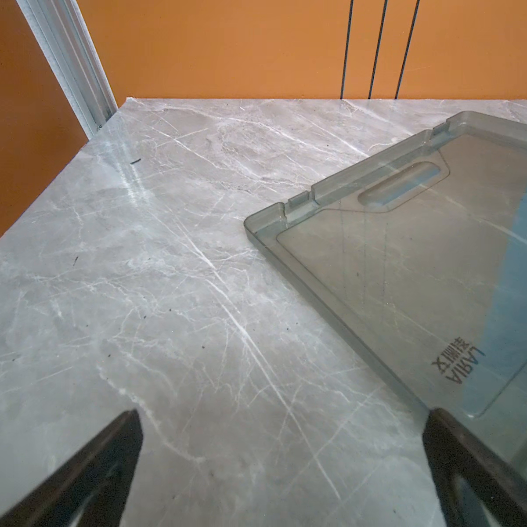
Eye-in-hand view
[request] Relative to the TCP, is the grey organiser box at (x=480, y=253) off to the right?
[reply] yep
